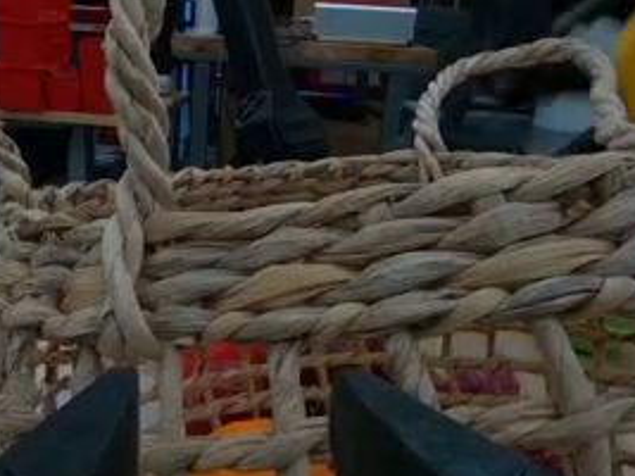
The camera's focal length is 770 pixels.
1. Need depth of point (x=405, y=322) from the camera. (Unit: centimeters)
15.1 cm.
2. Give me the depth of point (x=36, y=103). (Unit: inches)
78.3 in.
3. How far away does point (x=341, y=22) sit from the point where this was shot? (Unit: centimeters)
218.3 cm.
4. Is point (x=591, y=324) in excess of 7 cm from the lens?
Yes.
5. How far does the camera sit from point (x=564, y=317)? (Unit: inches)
6.1 in.
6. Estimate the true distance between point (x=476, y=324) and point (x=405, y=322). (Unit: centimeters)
1.4 cm.
